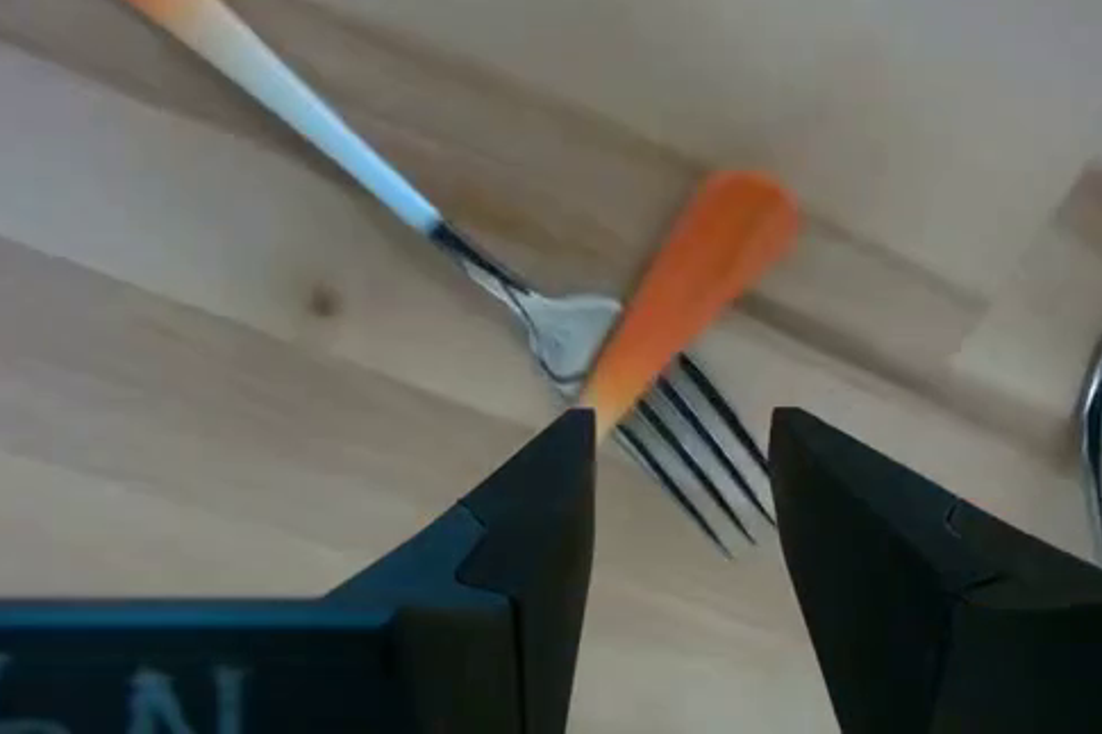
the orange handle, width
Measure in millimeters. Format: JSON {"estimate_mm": 16}
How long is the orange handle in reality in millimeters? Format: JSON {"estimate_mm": 49}
